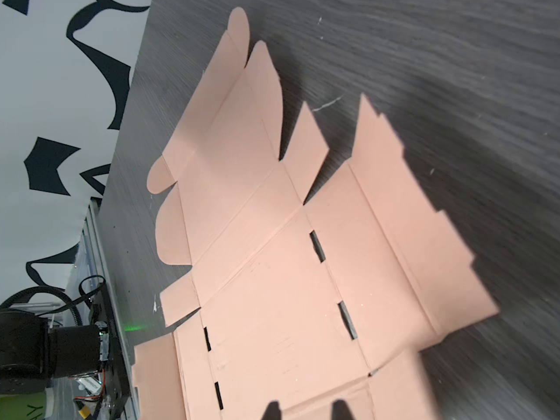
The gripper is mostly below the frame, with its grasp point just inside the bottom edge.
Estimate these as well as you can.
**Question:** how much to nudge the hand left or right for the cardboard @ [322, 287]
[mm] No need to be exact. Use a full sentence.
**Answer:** The lateral move that lines the hand up with the cardboard @ [322, 287] is 10 millimeters right.

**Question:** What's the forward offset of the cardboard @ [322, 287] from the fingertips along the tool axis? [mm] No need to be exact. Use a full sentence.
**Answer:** Only counting the approach direction, the cardboard @ [322, 287] is forward of the fingertip plane by 83 millimeters.

